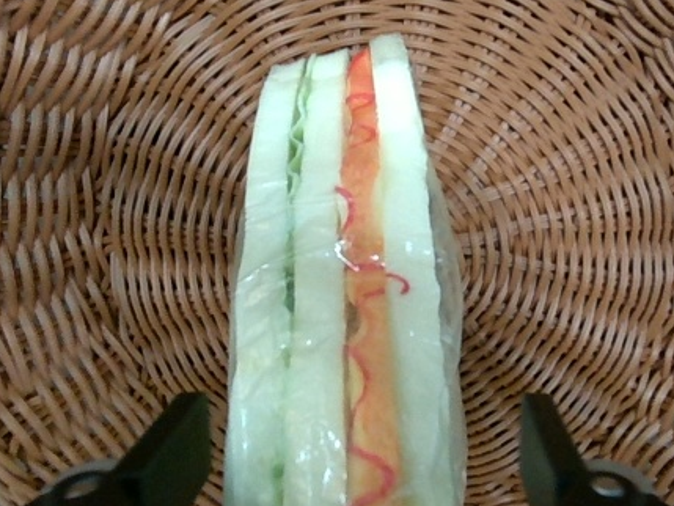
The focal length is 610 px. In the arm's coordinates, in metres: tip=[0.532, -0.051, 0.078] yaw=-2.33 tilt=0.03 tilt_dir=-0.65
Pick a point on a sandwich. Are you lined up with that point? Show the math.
Sandwich: at (344, 333)
Where the gripper would land: (369, 410)
Offset right in the image ≈ -0.003 m
Offset up in the image ≈ 0.029 m
Image right, in the arm's axes = (cos(yaw), sin(yaw)) = (cos(-2.33), sin(-2.33)) = (-0.688, -0.725)
Image up, in the arm's axes = (-sin(yaw), cos(yaw)) = (0.725, -0.688)
Move = offset right * image right + offset up * image up = -0.003 * (-0.688, -0.725) + 0.029 * (0.725, -0.688) = (0.023, -0.018) m
Target = tip + move = (0.532, -0.051) + (0.023, -0.018) = (0.555, -0.069) m
Distance to move = sqrt(0.023^2 + (-0.018)^2) = 0.029 m
Lined up (within 0.02 m)? 0.029 >= 0.02, so no
